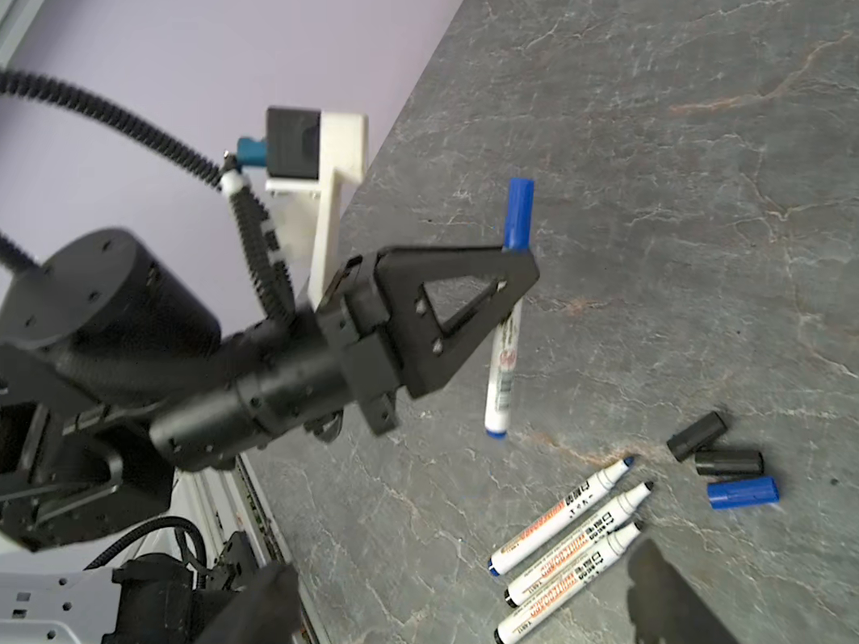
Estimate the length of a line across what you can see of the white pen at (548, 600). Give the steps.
Real size ~ 12.1 cm
Edge pixels: (497, 643), (640, 523)
Size in pixels = sqrt((640 - 497)**2 + (643 - 523)**2) = 187 px
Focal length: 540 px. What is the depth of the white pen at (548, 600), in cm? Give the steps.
Distance = focal length * real size / size in pixels = 540 * 12.1 / 187 = 34.9 cm
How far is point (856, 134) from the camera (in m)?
0.339
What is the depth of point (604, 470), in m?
0.353
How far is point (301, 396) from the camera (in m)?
0.266
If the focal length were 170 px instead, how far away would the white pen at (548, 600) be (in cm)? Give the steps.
Distance = focal length * real size / size in pixels = 170 * 12.1 / 187 = 11.0 cm
